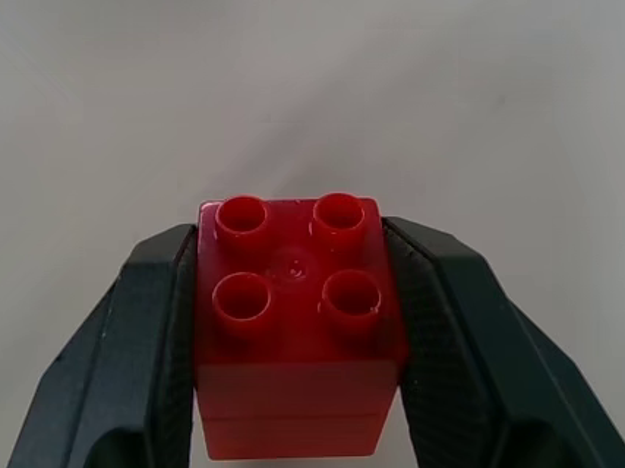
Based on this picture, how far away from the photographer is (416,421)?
0.082 metres

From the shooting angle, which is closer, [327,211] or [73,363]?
[73,363]

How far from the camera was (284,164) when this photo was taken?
6.27 inches

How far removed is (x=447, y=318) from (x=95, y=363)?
0.131ft

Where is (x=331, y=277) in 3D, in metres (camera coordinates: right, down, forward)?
(0.003, 0.006, 0.082)

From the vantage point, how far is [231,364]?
0.078 m

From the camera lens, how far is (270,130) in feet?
0.541

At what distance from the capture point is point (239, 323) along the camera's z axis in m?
0.077

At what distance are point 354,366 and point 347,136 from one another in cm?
9.7

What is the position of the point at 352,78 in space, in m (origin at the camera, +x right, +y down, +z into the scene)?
(0.012, -0.048, 0.176)

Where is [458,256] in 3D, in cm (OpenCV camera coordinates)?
(1.9, 0.3, 7.8)

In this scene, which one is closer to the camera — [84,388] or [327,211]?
[84,388]

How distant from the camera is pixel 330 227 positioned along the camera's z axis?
0.088 meters

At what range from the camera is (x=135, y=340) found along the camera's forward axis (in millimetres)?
64

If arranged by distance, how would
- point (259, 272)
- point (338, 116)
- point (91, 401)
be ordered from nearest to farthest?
point (91, 401)
point (259, 272)
point (338, 116)

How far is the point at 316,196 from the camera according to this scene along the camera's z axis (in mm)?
153

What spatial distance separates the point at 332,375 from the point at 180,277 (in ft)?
0.081

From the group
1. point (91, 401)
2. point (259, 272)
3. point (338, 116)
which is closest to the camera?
point (91, 401)

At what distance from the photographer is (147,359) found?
0.205ft

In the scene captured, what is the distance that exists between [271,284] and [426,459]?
0.031 metres

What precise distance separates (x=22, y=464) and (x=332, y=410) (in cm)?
4.7

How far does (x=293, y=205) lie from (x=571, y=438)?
51 mm

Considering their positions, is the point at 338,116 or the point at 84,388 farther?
the point at 338,116
